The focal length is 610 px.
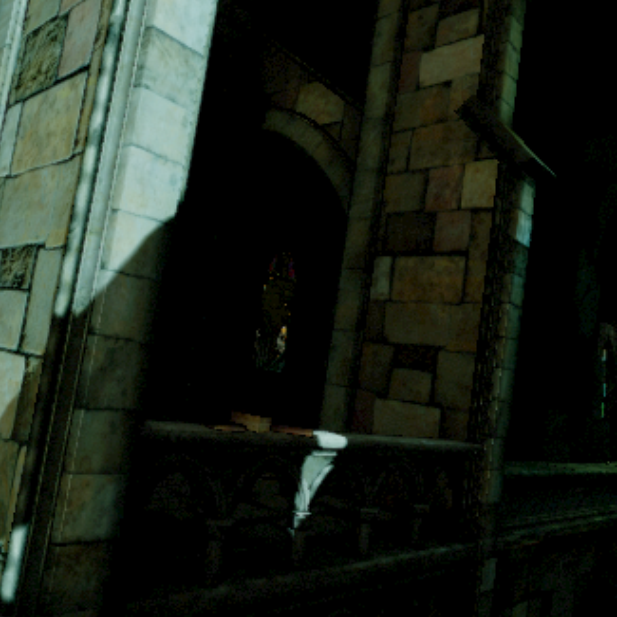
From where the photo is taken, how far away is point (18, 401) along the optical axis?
401 centimetres

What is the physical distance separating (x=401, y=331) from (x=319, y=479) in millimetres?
3660

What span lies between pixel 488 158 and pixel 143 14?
5841 millimetres

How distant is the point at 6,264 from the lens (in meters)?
4.56

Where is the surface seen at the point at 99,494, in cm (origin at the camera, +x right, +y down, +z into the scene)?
(-136, 120, 380)

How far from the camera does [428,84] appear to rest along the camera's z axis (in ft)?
31.1

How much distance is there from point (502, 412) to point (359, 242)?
10.7 ft

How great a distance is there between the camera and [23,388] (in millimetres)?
3993

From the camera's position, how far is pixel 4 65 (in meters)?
5.26

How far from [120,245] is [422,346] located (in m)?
5.73

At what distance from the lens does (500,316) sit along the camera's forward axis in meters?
8.24

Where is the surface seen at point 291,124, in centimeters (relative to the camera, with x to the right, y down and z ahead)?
(-37, -344, 1128)

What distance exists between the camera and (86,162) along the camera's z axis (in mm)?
3820

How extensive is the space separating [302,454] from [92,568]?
227cm

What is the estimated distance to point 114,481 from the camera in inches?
153

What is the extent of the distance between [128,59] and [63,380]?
2190mm

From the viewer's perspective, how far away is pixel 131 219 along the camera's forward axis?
3.89 meters

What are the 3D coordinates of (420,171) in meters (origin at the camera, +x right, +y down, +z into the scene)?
(1.61, -2.05, 9.29)
